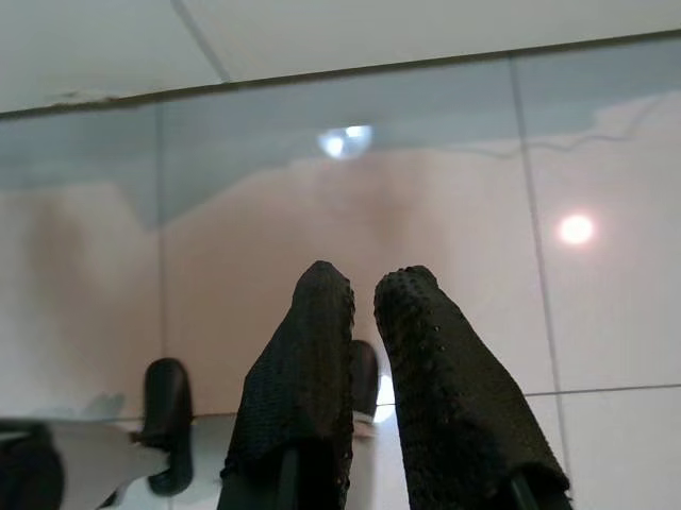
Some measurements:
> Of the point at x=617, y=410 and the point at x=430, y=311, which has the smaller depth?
The point at x=430, y=311 is closer to the camera.
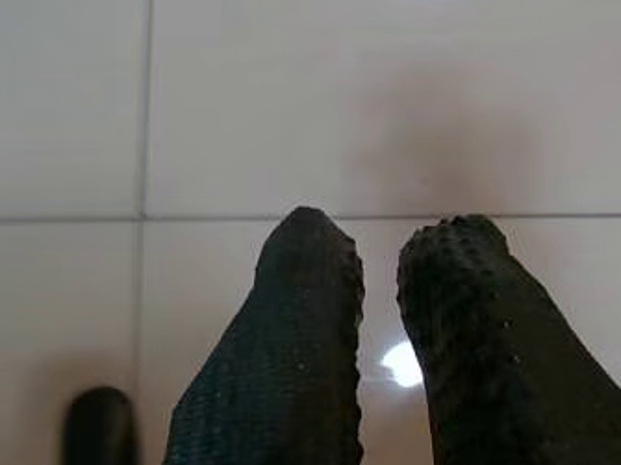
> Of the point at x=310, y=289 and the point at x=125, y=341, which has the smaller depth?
The point at x=310, y=289 is closer to the camera.
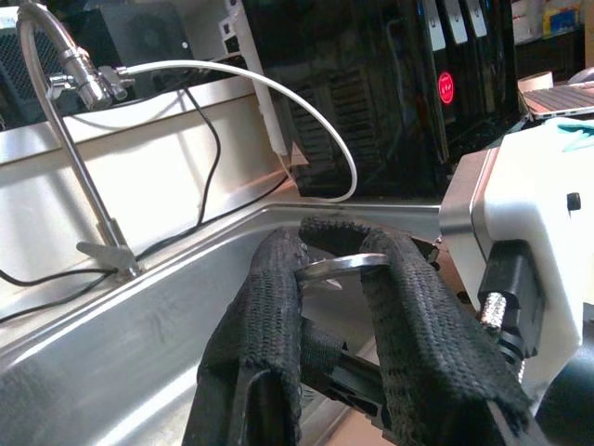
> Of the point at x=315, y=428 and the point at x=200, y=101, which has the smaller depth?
The point at x=315, y=428 is closer to the camera.
